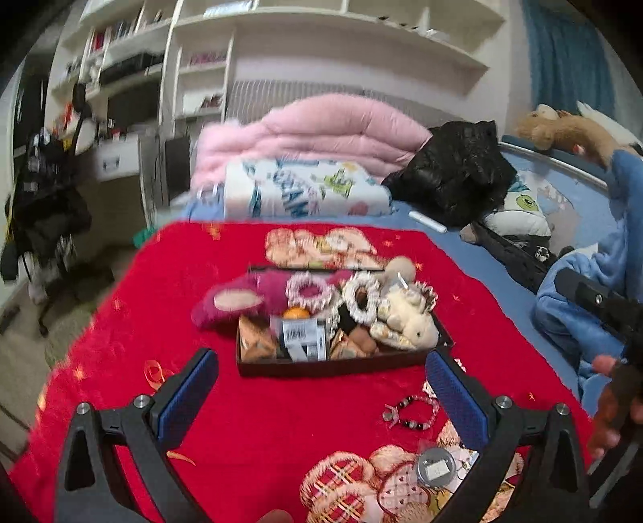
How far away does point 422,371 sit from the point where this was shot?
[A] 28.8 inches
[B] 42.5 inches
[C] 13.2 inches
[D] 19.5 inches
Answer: C
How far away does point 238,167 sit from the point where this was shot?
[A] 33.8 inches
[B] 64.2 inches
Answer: A
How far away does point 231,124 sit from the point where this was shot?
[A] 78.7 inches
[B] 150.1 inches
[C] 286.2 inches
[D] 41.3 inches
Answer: D
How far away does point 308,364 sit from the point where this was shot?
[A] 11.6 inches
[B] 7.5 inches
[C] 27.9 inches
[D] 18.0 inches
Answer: A
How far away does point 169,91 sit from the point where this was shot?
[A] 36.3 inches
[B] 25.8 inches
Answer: A
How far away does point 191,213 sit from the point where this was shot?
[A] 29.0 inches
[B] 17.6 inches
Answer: A
